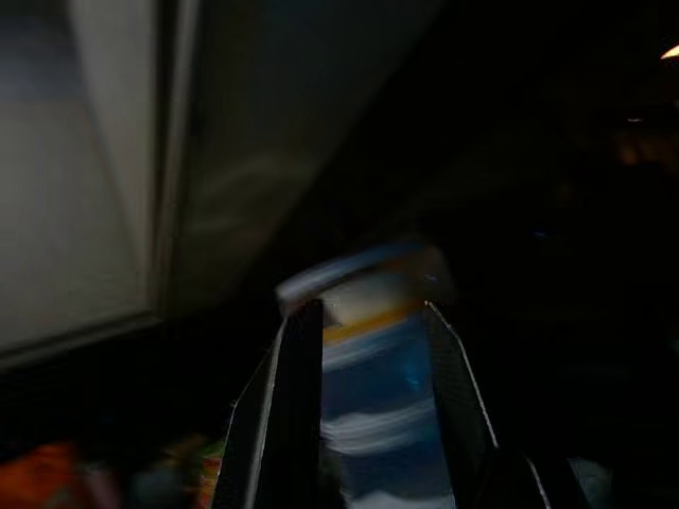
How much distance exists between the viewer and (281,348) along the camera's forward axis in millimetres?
81

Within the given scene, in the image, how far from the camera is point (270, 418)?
6.8cm

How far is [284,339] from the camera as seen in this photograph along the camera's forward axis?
0.273 ft

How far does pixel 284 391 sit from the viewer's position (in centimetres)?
7.3

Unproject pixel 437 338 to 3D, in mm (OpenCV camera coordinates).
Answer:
(23, 20, 98)

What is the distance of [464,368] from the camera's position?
0.252 ft

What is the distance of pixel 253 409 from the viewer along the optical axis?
7.3 centimetres

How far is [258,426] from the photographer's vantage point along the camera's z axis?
0.068m

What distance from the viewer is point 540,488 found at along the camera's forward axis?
60 mm

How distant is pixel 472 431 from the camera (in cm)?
7.0
